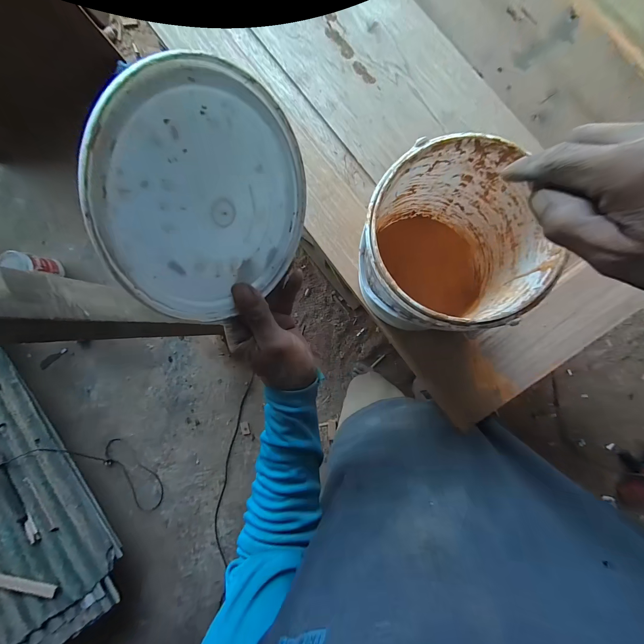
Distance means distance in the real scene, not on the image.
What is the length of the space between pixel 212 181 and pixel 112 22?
8.047ft

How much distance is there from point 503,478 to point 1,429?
80.36 inches

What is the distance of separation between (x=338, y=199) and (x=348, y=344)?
90.2 centimetres

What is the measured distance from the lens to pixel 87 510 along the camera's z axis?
4.386 feet

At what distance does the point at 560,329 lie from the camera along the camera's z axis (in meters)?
0.42

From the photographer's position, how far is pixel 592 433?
1.26 meters

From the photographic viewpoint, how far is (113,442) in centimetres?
150.7

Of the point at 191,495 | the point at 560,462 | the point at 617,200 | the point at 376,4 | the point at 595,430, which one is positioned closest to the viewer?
the point at 617,200

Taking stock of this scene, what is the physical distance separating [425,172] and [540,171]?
0.508ft

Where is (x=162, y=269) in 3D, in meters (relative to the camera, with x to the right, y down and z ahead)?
(-0.113, -0.038, 0.200)

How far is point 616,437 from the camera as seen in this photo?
1.21 metres

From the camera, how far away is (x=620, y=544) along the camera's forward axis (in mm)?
224

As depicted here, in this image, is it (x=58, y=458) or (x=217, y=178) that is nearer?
(x=217, y=178)

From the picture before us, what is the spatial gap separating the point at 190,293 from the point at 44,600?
6.662 ft

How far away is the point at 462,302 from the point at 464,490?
26.2 cm

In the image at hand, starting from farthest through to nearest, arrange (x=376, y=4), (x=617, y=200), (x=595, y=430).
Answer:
1. (x=595, y=430)
2. (x=376, y=4)
3. (x=617, y=200)

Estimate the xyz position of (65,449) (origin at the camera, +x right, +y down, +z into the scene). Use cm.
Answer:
(-125.9, 62.5, 138.1)

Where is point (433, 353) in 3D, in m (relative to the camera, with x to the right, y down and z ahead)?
(0.177, 0.051, 0.446)

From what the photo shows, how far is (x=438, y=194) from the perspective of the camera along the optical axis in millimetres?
366

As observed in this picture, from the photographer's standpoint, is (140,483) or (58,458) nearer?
(58,458)

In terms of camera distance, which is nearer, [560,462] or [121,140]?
[121,140]

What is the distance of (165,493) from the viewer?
148.0cm

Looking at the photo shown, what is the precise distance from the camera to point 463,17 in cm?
47.1
